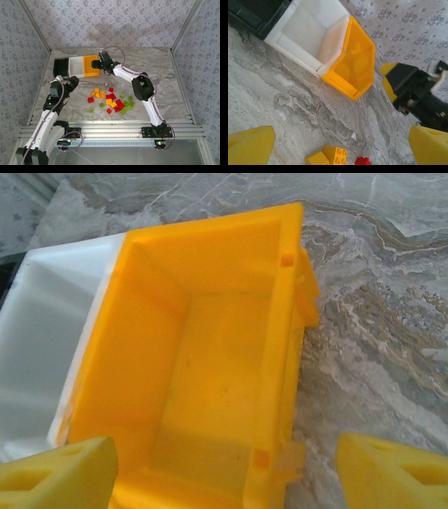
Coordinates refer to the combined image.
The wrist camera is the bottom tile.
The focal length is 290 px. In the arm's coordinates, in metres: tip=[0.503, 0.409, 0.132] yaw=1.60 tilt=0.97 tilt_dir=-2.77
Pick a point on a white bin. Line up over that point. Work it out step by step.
White bin: pixel (35, 375)
Going straight down, the gripper lands at: (255, 453)
Error right in the image ≈ -0.219 m
Error up in the image ≈ 0.077 m
Image right, in the arm's axes = (cos(yaw), sin(yaw)) = (cos(1.60), sin(1.60)) = (-0.029, 1.000)
Image up, in the arm's axes = (-sin(yaw), cos(yaw)) = (-1.000, -0.029)
Move = error right · image right + error up · image up = -0.219 · (-0.029, 1.000) + 0.077 · (-1.000, -0.029) = (-0.071, -0.221) m
Target = tip + move = (0.503, 0.409) + (-0.071, -0.221) = (0.432, 0.188) m
Distance to move = √((-0.071)² + (-0.221)²) = 0.232 m
Lined up already (within 0.02 m)? 0.232 ≥ 0.02, so no
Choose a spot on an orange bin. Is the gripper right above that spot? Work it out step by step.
Orange bin: pixel (207, 382)
Going straight down, the gripper lands at: (255, 453)
Error right in the image ≈ -0.061 m
Error up in the image ≈ 0.057 m
Image right, in the arm's axes = (cos(yaw), sin(yaw)) = (cos(1.60), sin(1.60)) = (-0.029, 1.000)
Image up, in the arm's axes = (-sin(yaw), cos(yaw)) = (-1.000, -0.029)
Move = error right · image right + error up · image up = -0.061 · (-0.029, 1.000) + 0.057 · (-1.000, -0.029) = (-0.055, -0.063) m
Target = tip + move = (0.503, 0.409) + (-0.055, -0.063) = (0.448, 0.346) m
Distance to move = √((-0.055)² + (-0.063)²) = 0.084 m
Lined up (within 0.02 m)? 0.084 ≥ 0.02, so no
